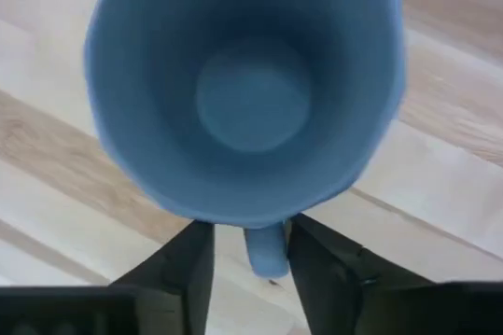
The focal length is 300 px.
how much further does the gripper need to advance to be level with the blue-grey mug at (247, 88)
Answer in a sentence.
Along the gripper's pointing direction, the blue-grey mug at (247, 88) lies ahead of the fingertips by 5.5cm.
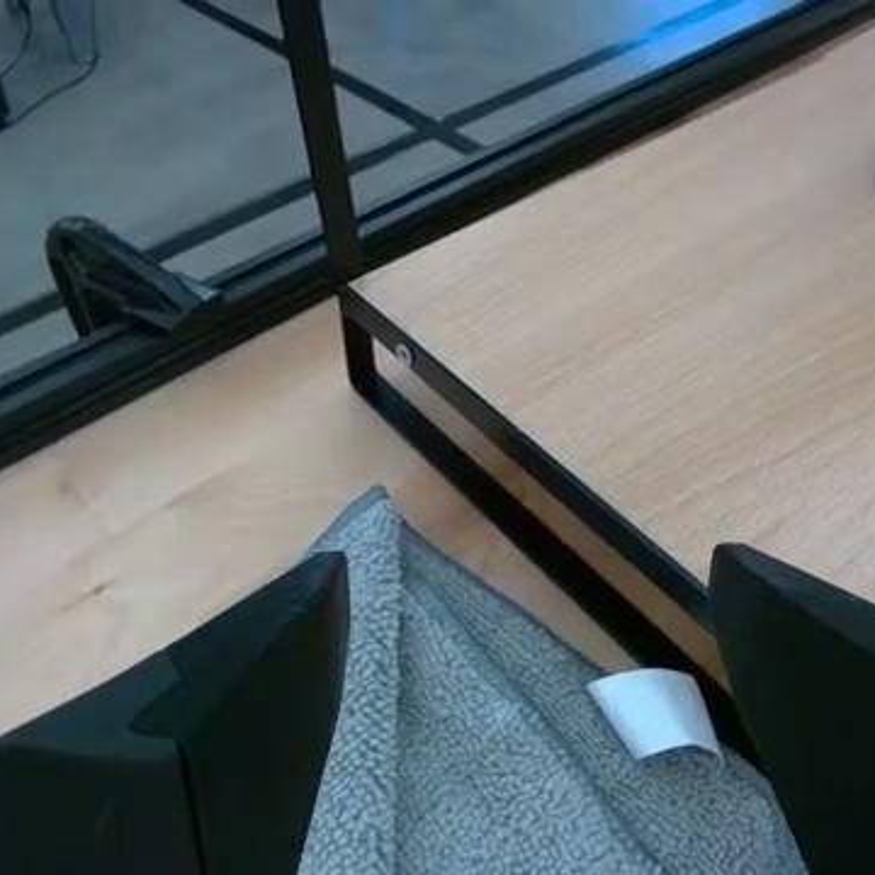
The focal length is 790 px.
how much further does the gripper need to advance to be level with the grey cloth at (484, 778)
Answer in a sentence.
Along the gripper's pointing direction, the grey cloth at (484, 778) lies ahead of the fingertips by 3.8cm.
